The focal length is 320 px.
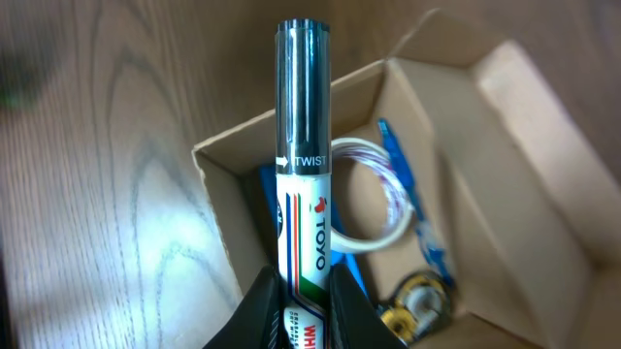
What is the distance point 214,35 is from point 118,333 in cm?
29.8

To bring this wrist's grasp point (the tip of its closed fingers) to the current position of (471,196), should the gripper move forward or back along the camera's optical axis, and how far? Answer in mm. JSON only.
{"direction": "forward", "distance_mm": 84}

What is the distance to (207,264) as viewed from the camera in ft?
0.917

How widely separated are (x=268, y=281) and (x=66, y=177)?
0.321m

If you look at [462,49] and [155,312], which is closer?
[462,49]

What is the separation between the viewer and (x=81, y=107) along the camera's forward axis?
1.056 ft

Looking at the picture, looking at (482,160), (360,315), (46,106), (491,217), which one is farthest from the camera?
(46,106)

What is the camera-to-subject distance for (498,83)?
27.3 centimetres

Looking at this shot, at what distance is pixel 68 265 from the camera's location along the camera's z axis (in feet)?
0.948

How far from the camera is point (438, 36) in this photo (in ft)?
0.694

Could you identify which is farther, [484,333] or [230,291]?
[230,291]

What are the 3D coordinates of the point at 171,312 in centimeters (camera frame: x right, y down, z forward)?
(-11.9, 12.2, 27.3)

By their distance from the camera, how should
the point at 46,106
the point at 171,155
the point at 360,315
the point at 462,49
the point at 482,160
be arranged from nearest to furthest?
the point at 360,315, the point at 482,160, the point at 462,49, the point at 171,155, the point at 46,106

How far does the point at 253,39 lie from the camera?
0.323 meters

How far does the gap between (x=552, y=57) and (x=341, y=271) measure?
33.4cm

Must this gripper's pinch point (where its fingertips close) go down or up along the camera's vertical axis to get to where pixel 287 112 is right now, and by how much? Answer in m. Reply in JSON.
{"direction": "up", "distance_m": 0.050}

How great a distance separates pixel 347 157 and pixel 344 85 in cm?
9.0

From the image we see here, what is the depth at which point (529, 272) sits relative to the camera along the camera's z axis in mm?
175

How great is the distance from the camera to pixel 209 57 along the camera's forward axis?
0.322 m

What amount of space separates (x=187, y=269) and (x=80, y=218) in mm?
119

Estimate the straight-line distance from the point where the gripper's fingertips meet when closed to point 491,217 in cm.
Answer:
13.6

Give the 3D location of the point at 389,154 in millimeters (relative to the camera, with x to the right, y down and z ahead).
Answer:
(64, -14, 246)

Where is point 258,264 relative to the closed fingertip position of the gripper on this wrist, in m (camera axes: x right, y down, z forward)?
(-0.036, 0.032, 0.136)

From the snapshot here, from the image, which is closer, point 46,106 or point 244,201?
point 244,201

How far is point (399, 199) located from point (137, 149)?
251 millimetres

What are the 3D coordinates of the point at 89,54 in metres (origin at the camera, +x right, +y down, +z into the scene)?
(-0.233, -0.127, 0.334)

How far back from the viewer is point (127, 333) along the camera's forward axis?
273 millimetres
